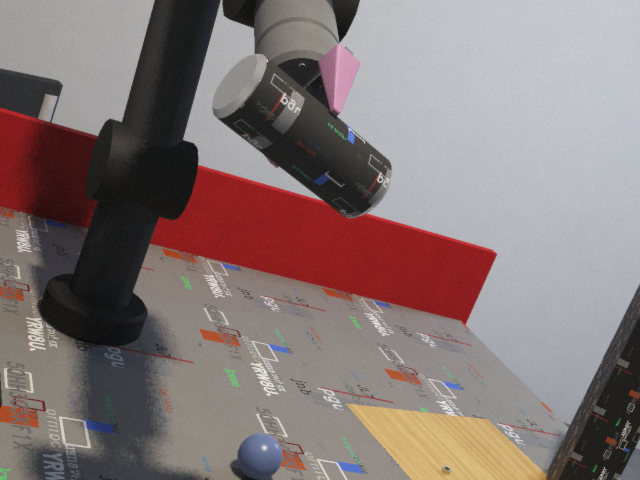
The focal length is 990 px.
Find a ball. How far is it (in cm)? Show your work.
Location: (259, 456)
Edges: (243, 472), (275, 440)
Apparent size = √((275 - 243)² + (472 - 440)²) = 45 px
Real size ≈ 4.1 cm
Depth = focal length × real size / apparent size = 990 × 4.1 / 45 = 90.2 cm
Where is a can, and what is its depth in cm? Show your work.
Location: (302, 136)
Edges: (226, 75), (381, 199)
Apparent size = √((381 - 226)² + (199 - 75)²) = 198 px
Real size ≈ 14.0 cm
Depth = focal length × real size / apparent size = 990 × 14.0 / 198 = 70.0 cm
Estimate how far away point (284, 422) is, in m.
1.08
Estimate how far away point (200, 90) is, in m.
3.51
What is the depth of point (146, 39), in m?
1.06
